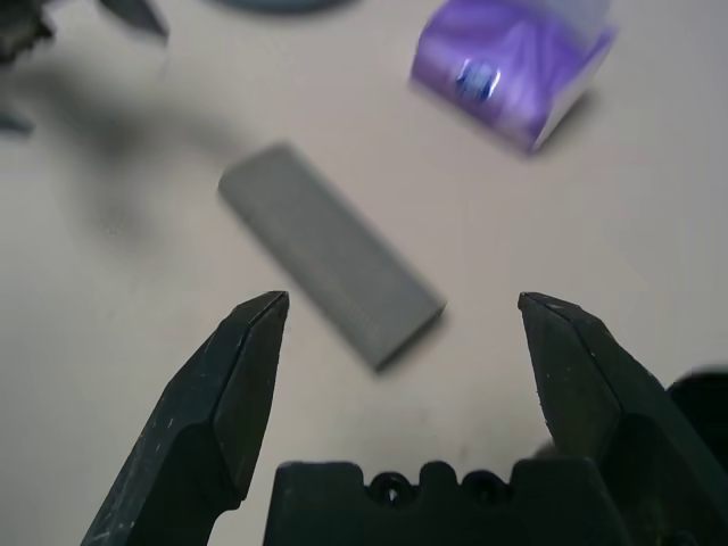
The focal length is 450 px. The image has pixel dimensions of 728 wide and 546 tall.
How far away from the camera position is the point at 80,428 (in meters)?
0.23

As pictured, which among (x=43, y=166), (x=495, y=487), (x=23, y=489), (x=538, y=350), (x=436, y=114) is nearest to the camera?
(x=495, y=487)

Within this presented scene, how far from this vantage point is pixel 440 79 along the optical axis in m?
0.34

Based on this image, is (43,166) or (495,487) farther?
(43,166)

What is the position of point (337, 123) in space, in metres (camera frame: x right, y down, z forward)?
(-0.019, -0.112, 0.342)

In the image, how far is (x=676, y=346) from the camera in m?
0.29

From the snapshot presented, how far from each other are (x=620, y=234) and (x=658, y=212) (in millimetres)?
43

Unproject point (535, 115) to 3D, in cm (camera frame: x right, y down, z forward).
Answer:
(12.1, -10.8, 31.0)

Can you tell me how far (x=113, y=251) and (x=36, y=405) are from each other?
95 millimetres

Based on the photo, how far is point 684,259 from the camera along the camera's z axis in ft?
1.05

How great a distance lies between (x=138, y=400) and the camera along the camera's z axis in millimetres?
238

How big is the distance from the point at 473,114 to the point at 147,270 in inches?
10.21

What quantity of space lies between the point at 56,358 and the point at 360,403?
0.17 meters

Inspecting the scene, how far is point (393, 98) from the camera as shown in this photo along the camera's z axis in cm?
36.0

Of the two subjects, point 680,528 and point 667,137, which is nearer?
point 680,528

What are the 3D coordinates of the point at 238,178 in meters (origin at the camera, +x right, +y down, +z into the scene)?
(-0.079, -0.059, 0.287)

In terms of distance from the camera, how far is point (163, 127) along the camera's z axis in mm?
322

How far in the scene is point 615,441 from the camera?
3.03 inches

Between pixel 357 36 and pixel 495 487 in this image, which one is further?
pixel 357 36

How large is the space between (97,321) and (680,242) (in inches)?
15.58

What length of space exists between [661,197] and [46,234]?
0.43 metres

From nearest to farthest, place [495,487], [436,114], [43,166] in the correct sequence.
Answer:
1. [495,487]
2. [43,166]
3. [436,114]

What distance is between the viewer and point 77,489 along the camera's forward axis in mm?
216
